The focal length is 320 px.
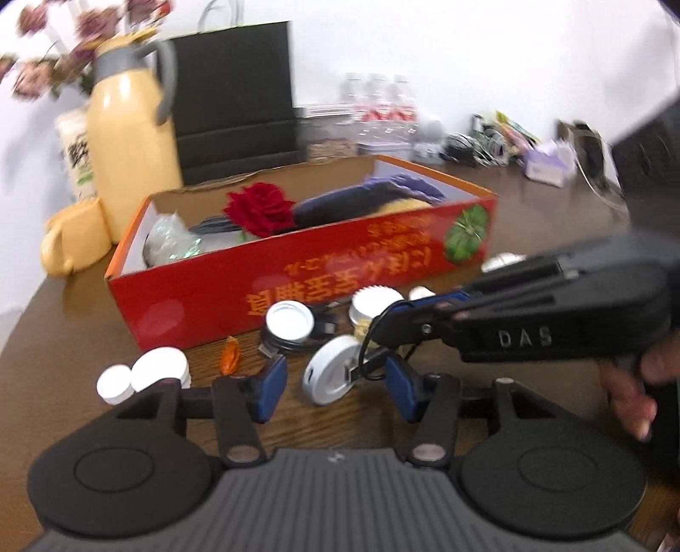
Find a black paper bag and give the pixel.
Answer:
(236, 98)

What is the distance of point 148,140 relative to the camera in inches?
13.64

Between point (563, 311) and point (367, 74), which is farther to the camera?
point (367, 74)

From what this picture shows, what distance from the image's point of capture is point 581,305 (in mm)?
73

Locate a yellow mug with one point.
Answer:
(72, 242)

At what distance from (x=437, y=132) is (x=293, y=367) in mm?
724

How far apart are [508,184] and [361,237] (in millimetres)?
532

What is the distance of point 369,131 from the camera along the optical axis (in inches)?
25.96

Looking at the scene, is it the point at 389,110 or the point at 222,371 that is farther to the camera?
the point at 389,110

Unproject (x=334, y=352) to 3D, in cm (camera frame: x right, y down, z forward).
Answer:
(-0.2, 3.5, 15.8)

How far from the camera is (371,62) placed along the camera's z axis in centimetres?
62.4

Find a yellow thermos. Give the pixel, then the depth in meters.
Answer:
[128, 140], 0.327 meters

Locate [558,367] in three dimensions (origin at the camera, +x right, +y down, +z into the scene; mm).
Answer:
(155, 59, 178)

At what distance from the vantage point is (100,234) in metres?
0.354

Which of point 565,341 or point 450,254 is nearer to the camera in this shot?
point 565,341

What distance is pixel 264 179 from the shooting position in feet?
1.280

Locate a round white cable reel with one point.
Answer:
[330, 374]

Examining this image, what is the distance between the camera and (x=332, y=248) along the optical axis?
215 millimetres

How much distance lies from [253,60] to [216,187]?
0.953 feet

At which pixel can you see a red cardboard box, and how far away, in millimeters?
(298,280), 216 millimeters

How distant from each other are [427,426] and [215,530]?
0.180 feet

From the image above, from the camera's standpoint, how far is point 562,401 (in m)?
0.154
